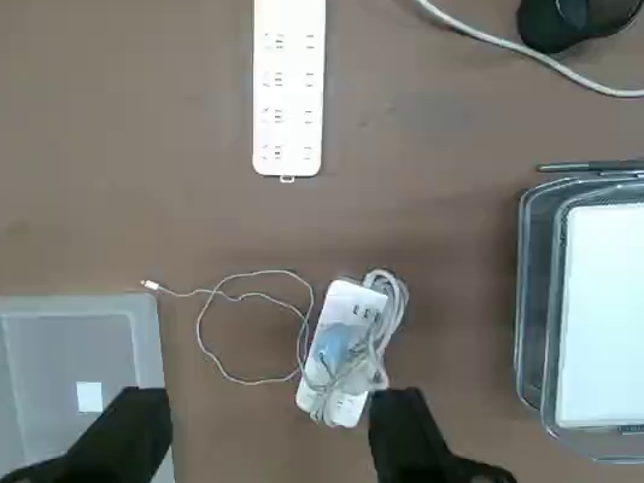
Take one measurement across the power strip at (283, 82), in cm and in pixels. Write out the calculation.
Real span: about 8.0 cm
Opposite edges: (253, 82), (323, 83)
Apparent span = sqrt((323 - 253)^2 + (83 - 82)^2) = 70 px
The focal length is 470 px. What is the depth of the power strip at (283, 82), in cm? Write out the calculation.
Distance from the camera = focal length * real span / apparent span = 470 * 8.0 / 70 = 53.7 cm
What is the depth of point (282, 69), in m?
0.530
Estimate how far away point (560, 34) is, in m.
0.489
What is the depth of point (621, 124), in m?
0.554
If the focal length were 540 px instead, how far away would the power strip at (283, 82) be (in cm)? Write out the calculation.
Distance from the camera = focal length * real span / apparent span = 540 * 8.0 / 70 = 61.7 cm
